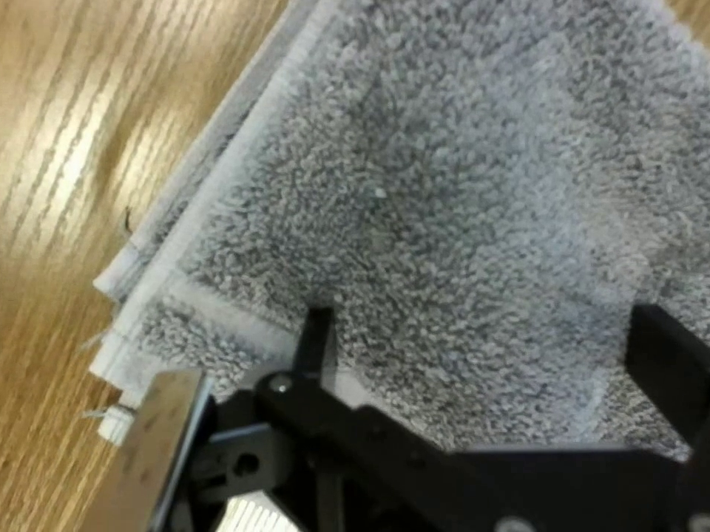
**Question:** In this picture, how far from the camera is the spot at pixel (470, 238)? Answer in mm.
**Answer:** 150 millimetres

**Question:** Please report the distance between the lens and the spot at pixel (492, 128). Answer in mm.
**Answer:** 140 millimetres

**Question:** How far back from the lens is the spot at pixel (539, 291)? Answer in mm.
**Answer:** 155 millimetres

